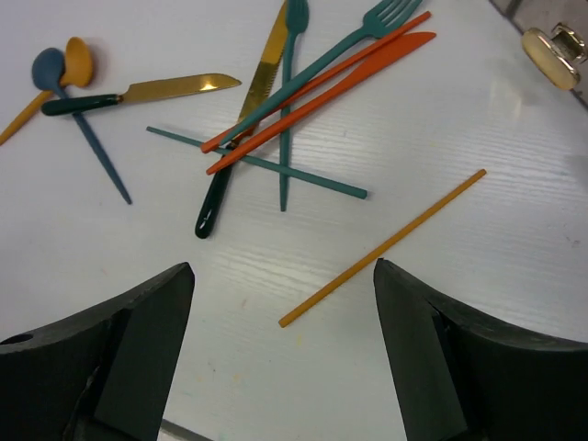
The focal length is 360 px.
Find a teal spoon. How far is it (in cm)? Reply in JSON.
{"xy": [300, 18], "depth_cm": 26.4}
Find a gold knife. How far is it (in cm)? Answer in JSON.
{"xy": [172, 87], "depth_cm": 30.5}
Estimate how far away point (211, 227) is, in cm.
30.2
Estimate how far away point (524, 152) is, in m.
0.232
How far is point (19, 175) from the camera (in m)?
0.373
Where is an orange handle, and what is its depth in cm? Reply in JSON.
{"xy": [409, 41], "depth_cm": 24.6}
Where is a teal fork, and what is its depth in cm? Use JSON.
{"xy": [389, 14], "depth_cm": 24.9}
